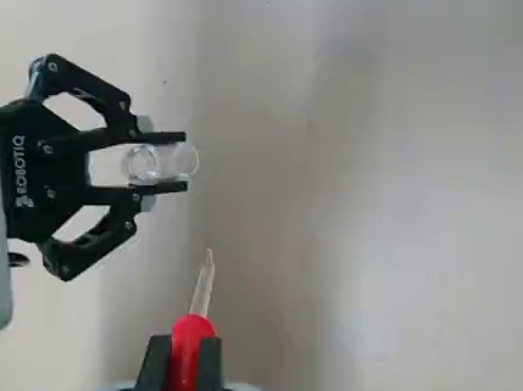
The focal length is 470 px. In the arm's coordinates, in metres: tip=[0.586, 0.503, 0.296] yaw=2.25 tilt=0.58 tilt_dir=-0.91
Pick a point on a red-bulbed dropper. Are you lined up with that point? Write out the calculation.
Red-bulbed dropper: at (190, 342)
Where the gripper would land: (394, 228)
Offset right in the image ≈ 0.003 m
Offset up in the image ≈ 0.009 m, ignoring height (the point only appears below the landing spot because of the viewpoint)
Image right, in the arm's axes = (cos(yaw), sin(yaw)) = (cos(2.25), sin(2.25)) = (-0.628, 0.778)
Image up, in the arm's axes = (-sin(yaw), cos(yaw)) = (-0.778, -0.628)
Move = offset right × image right + offset up × image up = 0.003 × (-0.628, 0.778) + 0.009 × (-0.778, -0.628) = (-0.009, -0.003) m
Goal = tip + move = (0.586, 0.503) + (-0.009, -0.003) = (0.577, 0.500) m
Distance to move = √((-0.009)² + (-0.003)²) = 0.009 m
Lined up (within 0.02 m)? 0.009 < 0.02, so yes
